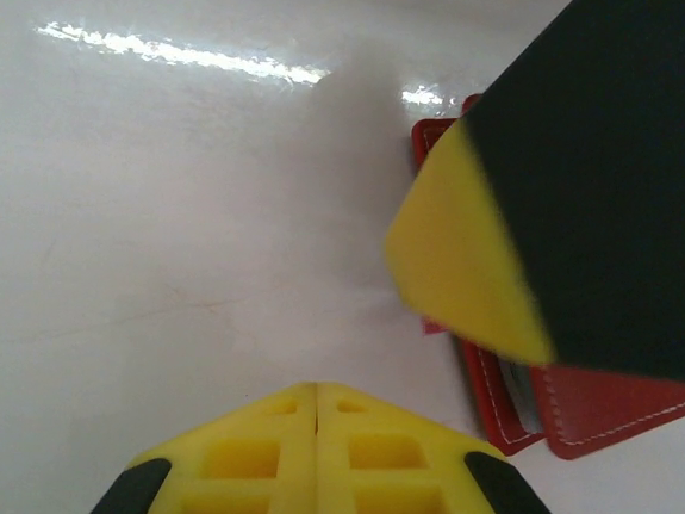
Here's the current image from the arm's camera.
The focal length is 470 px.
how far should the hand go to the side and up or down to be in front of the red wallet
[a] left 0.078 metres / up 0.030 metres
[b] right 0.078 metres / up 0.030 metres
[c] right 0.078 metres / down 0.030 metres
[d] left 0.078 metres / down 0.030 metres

[c] right 0.078 metres / down 0.030 metres

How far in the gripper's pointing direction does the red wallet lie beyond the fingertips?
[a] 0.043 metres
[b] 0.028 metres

[b] 0.028 metres

